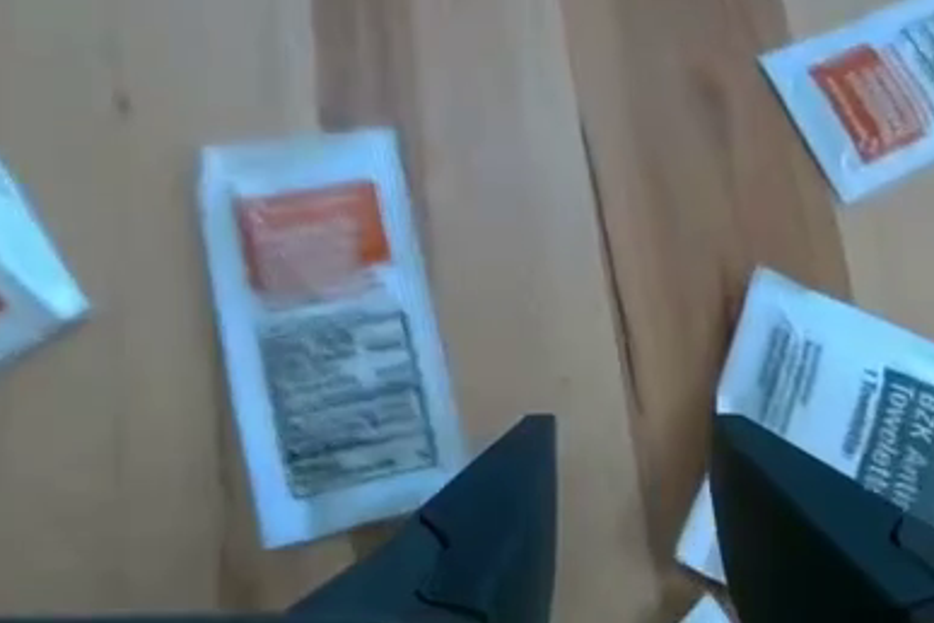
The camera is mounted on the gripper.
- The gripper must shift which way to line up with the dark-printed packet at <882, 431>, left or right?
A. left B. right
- B. right
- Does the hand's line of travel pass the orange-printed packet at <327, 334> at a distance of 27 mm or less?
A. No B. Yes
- A. No
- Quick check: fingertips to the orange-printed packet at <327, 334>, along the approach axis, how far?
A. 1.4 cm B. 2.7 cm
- A. 1.4 cm
